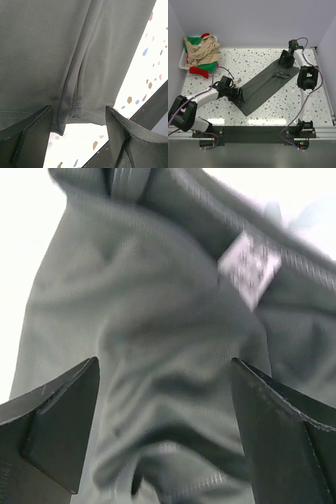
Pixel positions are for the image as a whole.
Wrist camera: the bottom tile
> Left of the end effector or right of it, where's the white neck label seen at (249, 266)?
Right
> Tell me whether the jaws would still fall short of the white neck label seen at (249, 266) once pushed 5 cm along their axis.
No
